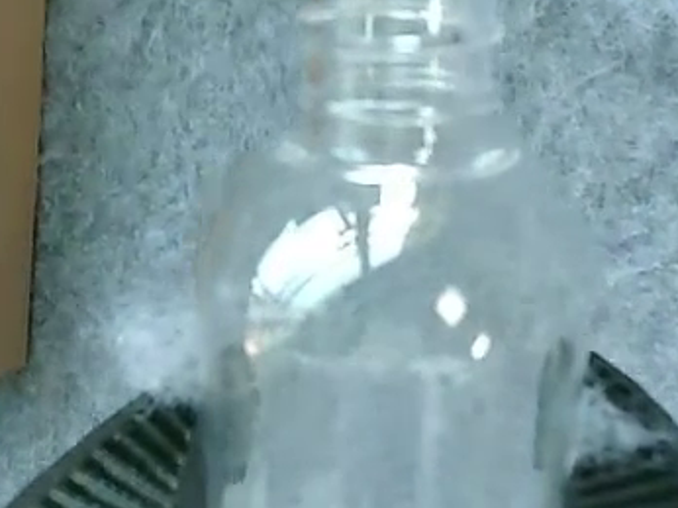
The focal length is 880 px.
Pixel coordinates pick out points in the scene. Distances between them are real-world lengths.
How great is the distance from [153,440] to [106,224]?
15.1cm

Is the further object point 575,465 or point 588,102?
point 588,102

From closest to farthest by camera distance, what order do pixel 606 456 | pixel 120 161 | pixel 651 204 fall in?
1. pixel 606 456
2. pixel 651 204
3. pixel 120 161

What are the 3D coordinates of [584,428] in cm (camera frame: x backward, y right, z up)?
(-10.6, 2.9, -2.0)

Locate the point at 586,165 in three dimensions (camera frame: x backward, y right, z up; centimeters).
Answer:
(-22.2, 6.1, 2.2)

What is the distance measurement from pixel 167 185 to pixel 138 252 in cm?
2.1

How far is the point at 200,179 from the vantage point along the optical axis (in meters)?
0.244

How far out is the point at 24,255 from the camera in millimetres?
250

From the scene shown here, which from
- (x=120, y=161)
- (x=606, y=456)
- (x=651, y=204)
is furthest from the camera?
(x=120, y=161)

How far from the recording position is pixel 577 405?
0.108 meters

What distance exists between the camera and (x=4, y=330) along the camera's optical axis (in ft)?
0.801

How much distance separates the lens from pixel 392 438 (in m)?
0.103

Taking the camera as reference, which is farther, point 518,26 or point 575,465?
point 518,26

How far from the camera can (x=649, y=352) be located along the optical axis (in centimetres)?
22.4

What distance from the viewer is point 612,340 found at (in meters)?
0.226

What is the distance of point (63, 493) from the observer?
3.92 inches

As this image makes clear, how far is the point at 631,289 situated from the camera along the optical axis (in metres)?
0.224

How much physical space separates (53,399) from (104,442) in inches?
6.43

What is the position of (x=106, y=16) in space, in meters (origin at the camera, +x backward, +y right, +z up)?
(-0.244, -0.065, 0.066)

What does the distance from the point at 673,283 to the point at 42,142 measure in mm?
175

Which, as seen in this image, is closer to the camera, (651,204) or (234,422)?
(234,422)
